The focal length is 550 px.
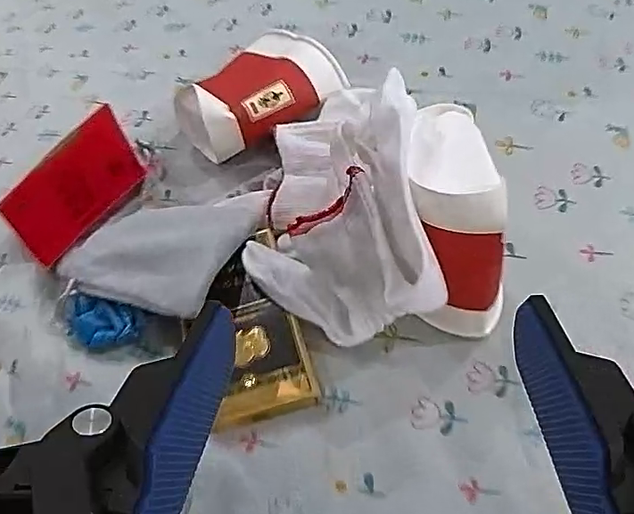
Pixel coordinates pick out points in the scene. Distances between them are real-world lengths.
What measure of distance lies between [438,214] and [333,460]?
115 mm

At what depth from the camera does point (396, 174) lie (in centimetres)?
19.7

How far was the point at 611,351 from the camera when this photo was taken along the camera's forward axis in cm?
23.1

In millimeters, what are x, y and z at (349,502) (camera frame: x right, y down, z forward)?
(11, 105, 218)

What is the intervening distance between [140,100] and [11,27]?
0.768 feet

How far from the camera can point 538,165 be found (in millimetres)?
292

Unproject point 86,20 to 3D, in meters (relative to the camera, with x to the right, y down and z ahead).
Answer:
(-0.216, -0.206, 0.440)

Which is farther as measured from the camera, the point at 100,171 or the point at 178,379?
the point at 100,171

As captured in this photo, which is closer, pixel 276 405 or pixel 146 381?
pixel 146 381

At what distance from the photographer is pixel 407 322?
0.26 meters

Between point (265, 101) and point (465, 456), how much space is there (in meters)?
0.21

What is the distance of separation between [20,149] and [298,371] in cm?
27.0

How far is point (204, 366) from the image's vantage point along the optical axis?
0.11 m

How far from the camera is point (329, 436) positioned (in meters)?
0.23

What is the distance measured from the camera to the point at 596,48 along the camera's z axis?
1.102ft

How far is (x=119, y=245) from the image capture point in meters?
0.27

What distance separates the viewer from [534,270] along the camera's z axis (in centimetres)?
26.0

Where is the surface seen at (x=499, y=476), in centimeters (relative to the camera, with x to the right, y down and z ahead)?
(7.4, 9.6, 21.4)

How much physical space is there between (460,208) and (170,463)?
140mm

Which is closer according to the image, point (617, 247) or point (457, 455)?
point (457, 455)

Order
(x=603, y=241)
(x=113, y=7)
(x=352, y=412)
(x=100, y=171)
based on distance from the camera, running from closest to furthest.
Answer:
(x=352, y=412) → (x=603, y=241) → (x=100, y=171) → (x=113, y=7)

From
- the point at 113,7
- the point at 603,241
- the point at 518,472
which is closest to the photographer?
the point at 518,472

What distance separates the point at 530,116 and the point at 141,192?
0.789 feet
